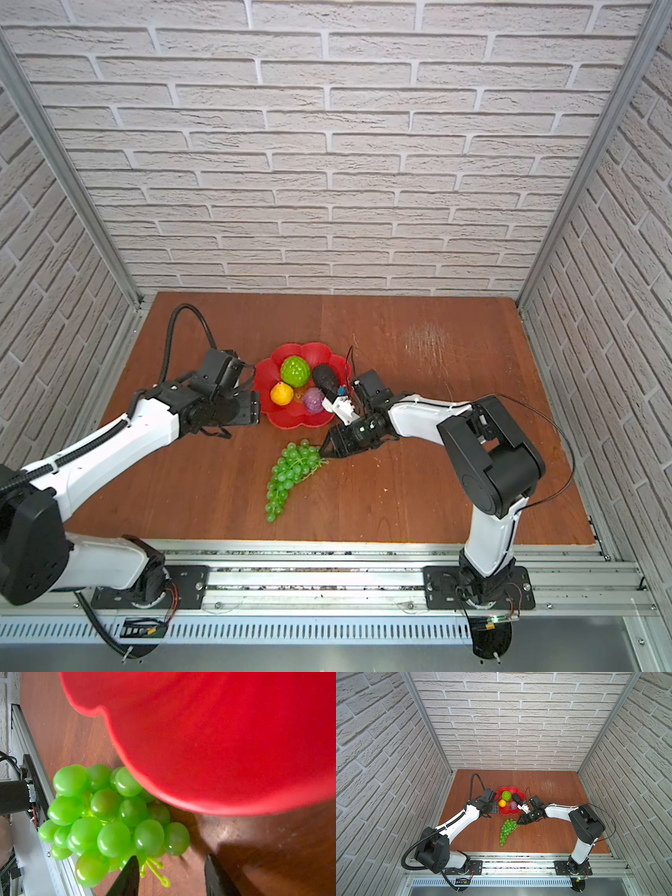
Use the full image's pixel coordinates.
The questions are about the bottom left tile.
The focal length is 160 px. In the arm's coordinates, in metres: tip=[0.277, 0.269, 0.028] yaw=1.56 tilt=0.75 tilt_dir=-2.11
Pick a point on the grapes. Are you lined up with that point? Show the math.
Grapes: pixel (105, 825)
Where the gripper would land if lowered straight down: (189, 847)
Error right in the image ~ -0.028 m
Error up in the image ~ 0.022 m
Image right, in the arm's axes = (cos(yaw), sin(yaw)) = (cos(1.56), sin(1.56)) = (0.011, 1.000)
Image up, in the arm's axes = (-sin(yaw), cos(yaw)) = (-1.000, 0.011)
Move = error right * image right + error up * image up = -0.028 * (0.011, 1.000) + 0.022 * (-1.000, 0.011) = (-0.022, -0.028) m
New position = tip + move = (0.277, 0.269) + (-0.022, -0.028) = (0.255, 0.241) m
Length of the move = sqrt((-0.022)**2 + (-0.028)**2) = 0.036 m
Lined up (within 0.02 m)? 0.036 >= 0.02, so no
